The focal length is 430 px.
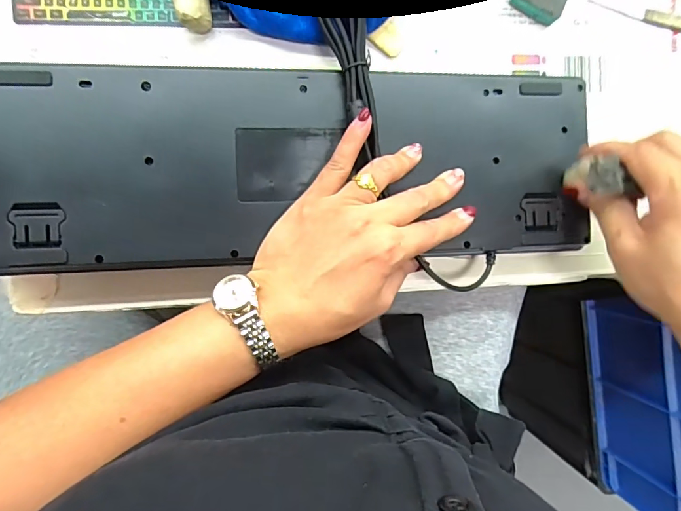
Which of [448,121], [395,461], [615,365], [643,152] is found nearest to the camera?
[395,461]

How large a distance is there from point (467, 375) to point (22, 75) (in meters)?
0.410

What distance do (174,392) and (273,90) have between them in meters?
0.204

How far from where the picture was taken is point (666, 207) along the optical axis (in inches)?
10.28

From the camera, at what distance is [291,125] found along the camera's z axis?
29.4 cm

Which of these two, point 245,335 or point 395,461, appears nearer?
point 395,461

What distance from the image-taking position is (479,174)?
322 millimetres

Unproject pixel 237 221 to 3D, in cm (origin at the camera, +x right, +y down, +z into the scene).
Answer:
(-7.0, -2.3, 28.7)

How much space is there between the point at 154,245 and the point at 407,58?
0.781 feet

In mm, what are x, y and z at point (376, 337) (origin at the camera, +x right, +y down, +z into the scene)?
(34, 80, 418)

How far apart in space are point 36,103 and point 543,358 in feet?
2.919

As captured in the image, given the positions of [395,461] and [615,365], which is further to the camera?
[615,365]

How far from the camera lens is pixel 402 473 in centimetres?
17.8

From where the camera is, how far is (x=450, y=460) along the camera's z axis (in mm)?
192

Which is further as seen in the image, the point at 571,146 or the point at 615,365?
the point at 615,365

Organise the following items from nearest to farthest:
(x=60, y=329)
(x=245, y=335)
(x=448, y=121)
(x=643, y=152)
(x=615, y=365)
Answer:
1. (x=245, y=335)
2. (x=643, y=152)
3. (x=448, y=121)
4. (x=60, y=329)
5. (x=615, y=365)

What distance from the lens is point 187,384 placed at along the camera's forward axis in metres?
0.238

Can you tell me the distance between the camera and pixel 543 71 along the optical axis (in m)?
0.362

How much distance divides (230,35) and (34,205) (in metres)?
0.182

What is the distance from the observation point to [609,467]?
748mm

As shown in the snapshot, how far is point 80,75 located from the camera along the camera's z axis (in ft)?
0.884

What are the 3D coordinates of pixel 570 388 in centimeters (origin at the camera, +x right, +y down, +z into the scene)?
(42.0, 24.4, 80.3)

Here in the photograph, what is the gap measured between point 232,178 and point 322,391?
0.151m
